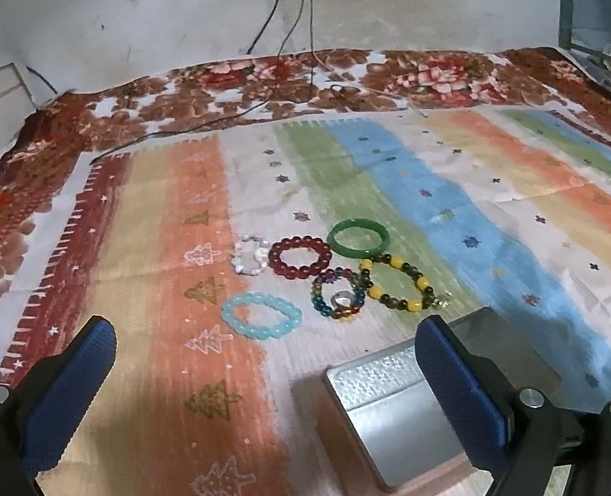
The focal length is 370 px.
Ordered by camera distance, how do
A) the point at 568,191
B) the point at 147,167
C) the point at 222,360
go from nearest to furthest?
the point at 222,360
the point at 568,191
the point at 147,167

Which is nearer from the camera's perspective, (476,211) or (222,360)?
(222,360)

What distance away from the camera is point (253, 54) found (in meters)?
1.047

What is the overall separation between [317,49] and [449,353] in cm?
117.5

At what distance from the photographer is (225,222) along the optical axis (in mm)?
472

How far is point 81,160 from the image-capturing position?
2.163ft

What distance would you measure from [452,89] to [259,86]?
1.875 feet

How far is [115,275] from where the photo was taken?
1.281ft

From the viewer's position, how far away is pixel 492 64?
1003mm

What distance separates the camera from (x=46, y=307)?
0.337 meters

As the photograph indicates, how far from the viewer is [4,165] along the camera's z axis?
2.114 feet

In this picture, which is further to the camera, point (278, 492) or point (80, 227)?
point (80, 227)

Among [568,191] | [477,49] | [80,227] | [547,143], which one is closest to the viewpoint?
[80,227]

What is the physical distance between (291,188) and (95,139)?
21.07 inches

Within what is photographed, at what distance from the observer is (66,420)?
69mm

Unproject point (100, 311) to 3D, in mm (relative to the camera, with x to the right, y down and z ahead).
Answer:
(-214, 71, 341)

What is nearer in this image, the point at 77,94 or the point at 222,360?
the point at 222,360

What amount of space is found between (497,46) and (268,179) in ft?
3.928

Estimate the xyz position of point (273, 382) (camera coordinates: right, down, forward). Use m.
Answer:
(-0.024, 0.108, 0.281)

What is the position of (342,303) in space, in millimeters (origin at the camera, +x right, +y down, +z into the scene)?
(37, 54, 360)

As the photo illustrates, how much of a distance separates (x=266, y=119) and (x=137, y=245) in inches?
18.40

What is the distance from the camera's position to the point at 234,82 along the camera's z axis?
979mm

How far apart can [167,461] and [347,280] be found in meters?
0.247
